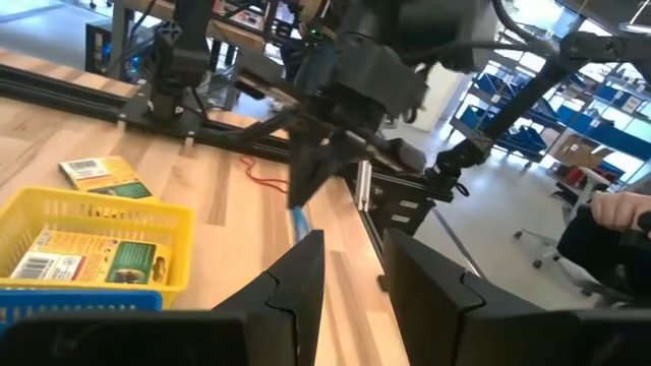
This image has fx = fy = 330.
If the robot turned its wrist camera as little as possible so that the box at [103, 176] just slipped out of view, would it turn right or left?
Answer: right
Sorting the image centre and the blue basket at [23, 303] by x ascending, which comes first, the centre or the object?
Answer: the object
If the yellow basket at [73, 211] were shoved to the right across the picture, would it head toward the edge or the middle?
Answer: the middle
